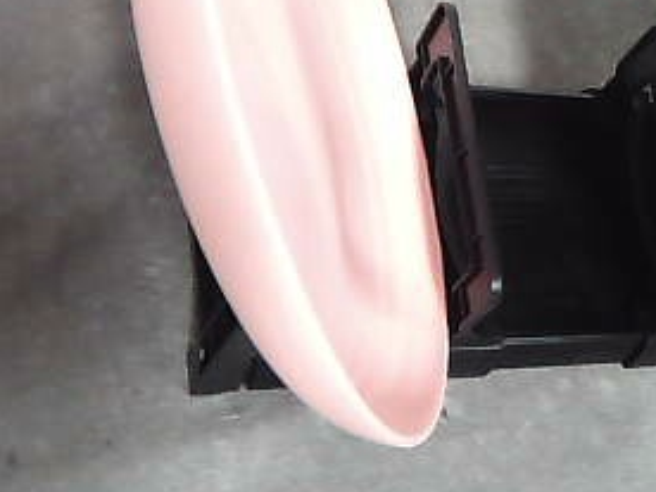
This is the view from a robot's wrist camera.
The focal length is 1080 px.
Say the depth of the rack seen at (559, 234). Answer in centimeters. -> About 43 cm.
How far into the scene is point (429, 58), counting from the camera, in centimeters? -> About 39 cm.
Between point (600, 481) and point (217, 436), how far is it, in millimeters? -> About 146 mm.
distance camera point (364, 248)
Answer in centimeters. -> About 35 cm.
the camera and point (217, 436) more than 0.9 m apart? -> No.
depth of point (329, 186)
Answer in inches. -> About 14 in.
